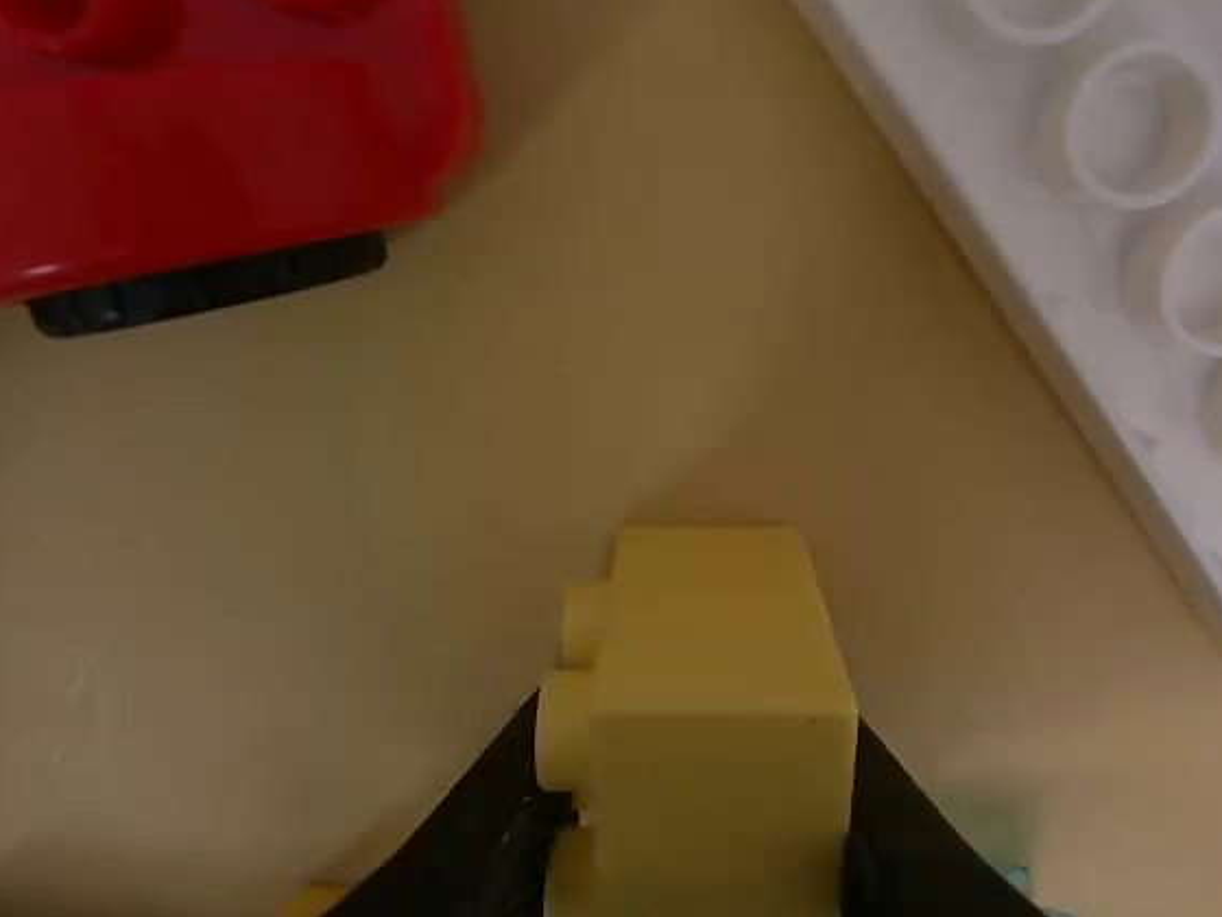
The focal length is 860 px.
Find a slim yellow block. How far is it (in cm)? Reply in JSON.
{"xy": [699, 719], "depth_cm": 6.1}
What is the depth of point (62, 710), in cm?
9.8
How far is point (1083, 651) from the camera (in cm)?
9.5
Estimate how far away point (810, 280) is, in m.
0.084
